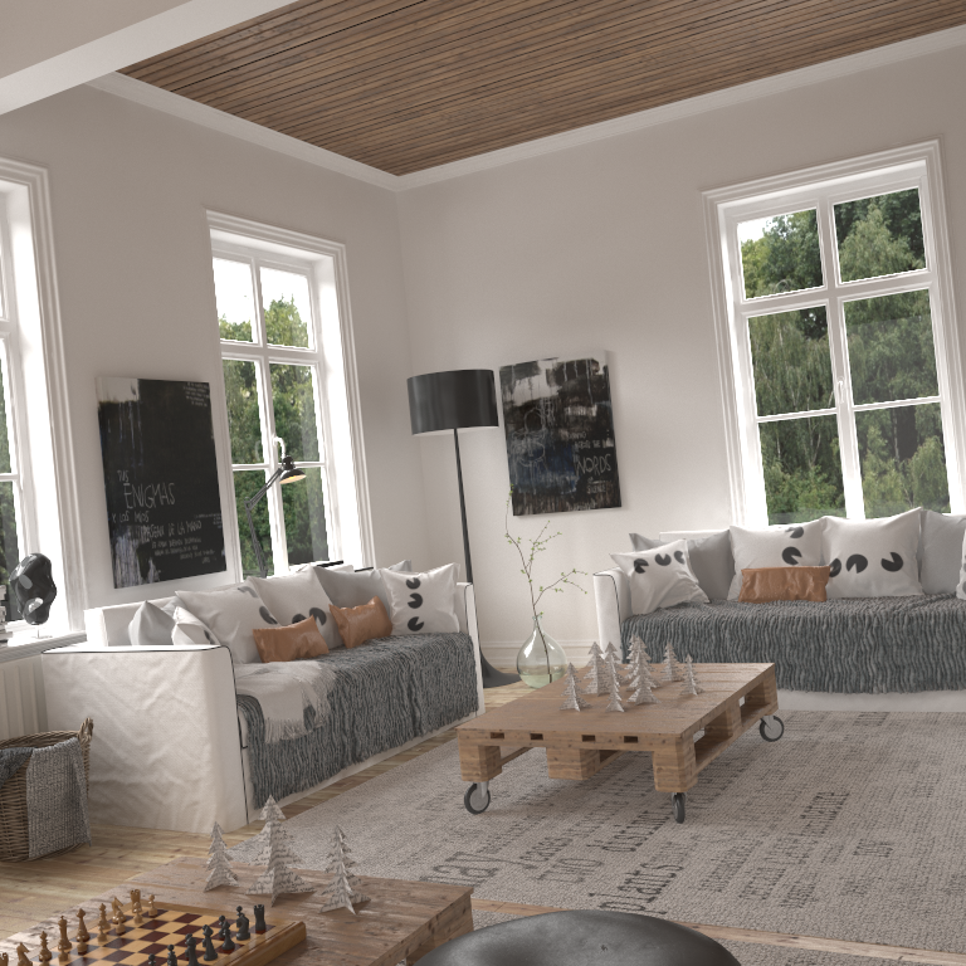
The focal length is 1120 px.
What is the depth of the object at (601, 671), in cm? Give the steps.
Edges: (611, 643), (604, 694)
True span ≈ 18.7 cm
Span in the image = √((611 − 604)² + (694 − 643)²) = 51 px
Depth = focal length × true span ÷ span in the image = 1120 × 18.7 ÷ 51 = 410.7 cm
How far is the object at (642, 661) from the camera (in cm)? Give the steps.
Edges: (632, 635), (655, 688)
True span ≈ 21.0 cm
Span in the image = √((655 − 632)² + (688 − 635)²) = 58 px
Depth = focal length × true span ÷ span in the image = 1120 × 21.0 ÷ 58 = 405.5 cm
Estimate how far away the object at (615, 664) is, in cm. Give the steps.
Edges: (607, 645), (621, 682)
True span ≈ 15.3 cm
Span in the image = √((621 − 607)² + (682 − 645)²) = 40 px
Depth = focal length × true span ÷ span in the image = 1120 × 15.3 ÷ 40 = 428.4 cm
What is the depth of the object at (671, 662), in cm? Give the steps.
Edges: (671, 643), (669, 682)
True span ≈ 15.0 cm
Span in the image = √((671 − 669)² + (682 − 643)²) = 39 px
Depth = focal length × true span ÷ span in the image = 1120 × 15.0 ÷ 39 = 430.8 cm
